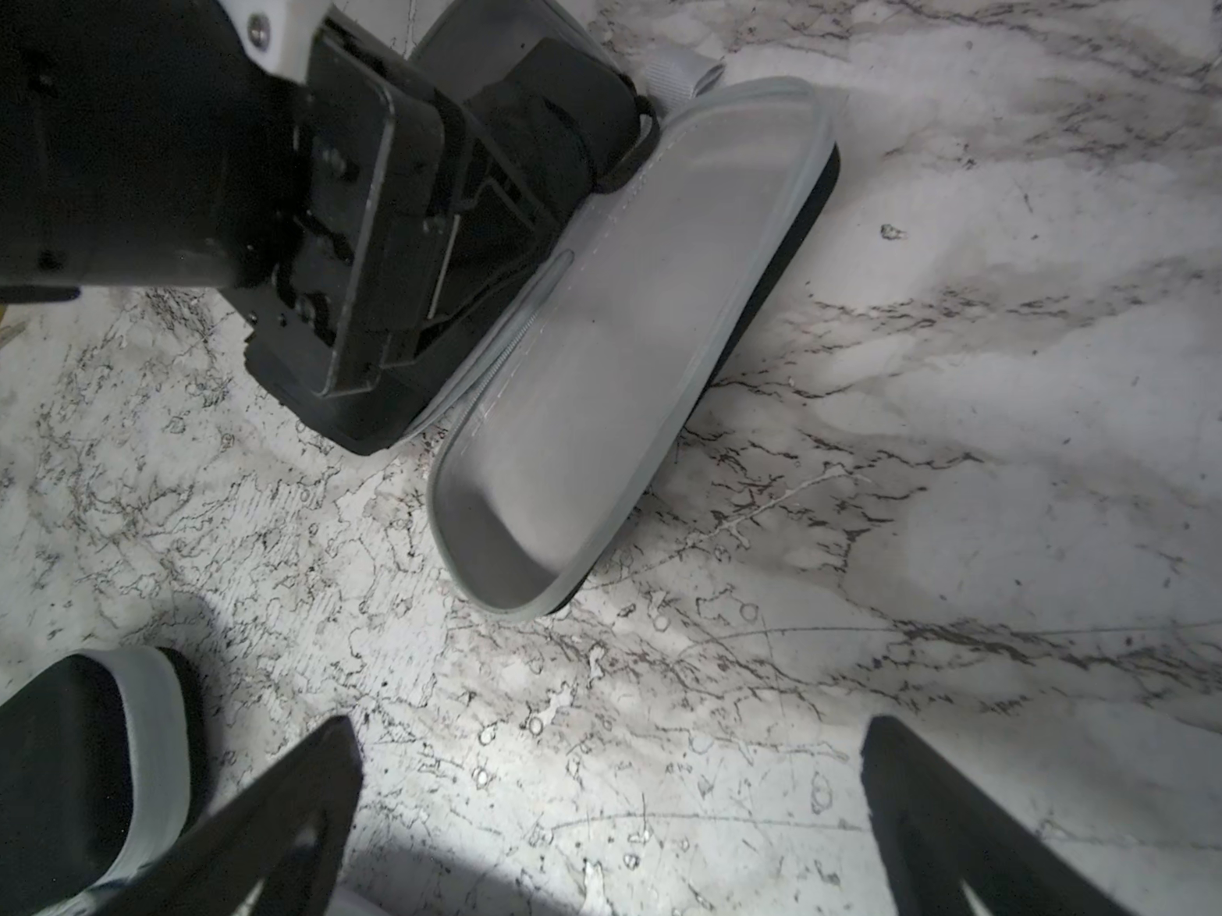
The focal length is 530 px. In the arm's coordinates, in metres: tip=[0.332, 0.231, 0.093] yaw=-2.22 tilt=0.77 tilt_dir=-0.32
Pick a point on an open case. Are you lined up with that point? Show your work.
Open case: pixel (616, 342)
Going straight down, the gripper lands at: (690, 686)
Offset right in the picture: about -0.024 m
Offset up in the picture: about 0.115 m
Picture right, in the arm's axes = (cos(yaw), sin(yaw)) = (cos(-2.22), sin(-2.22)) = (-0.605, -0.797)
Picture up, in the arm's axes = (-sin(yaw), cos(yaw)) = (0.797, -0.605)
Move = offset right * picture right + offset up * picture up = -0.024 * (-0.605, -0.797) + 0.115 * (0.797, -0.605) = (0.106, -0.050) m
New position = tip + move = (0.332, 0.231) + (0.106, -0.050) = (0.438, 0.181) m
Distance to move = sqrt(0.106^2 + (-0.050)^2) = 0.117 m
Lined up (within 0.02 m)? 0.117 >= 0.02, so no
